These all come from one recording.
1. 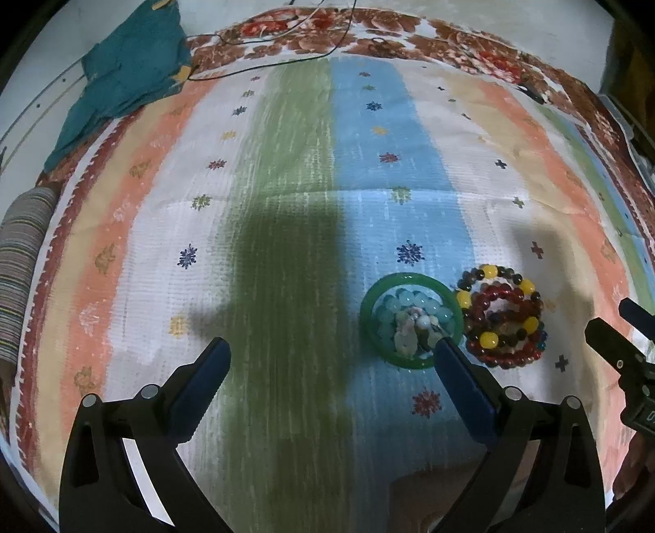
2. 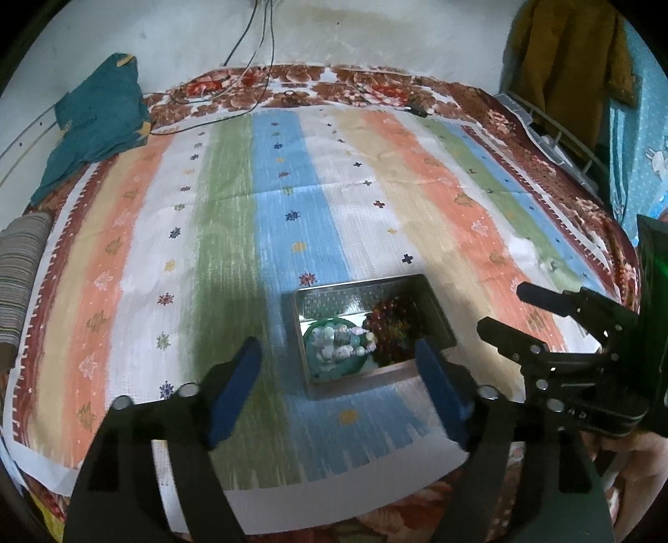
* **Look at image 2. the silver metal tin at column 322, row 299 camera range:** 251 mm
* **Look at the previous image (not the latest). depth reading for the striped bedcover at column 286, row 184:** 224 mm
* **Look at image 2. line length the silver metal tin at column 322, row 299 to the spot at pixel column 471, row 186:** 465 mm
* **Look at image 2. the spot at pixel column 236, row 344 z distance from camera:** 251 mm
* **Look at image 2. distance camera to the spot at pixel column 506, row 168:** 626 mm
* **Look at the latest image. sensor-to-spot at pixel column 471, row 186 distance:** 502 mm
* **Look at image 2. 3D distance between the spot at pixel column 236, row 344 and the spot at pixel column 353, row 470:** 172 mm
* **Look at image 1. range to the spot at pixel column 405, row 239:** 200 mm
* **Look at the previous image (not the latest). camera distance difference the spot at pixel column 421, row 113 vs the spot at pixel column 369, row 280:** 95 mm
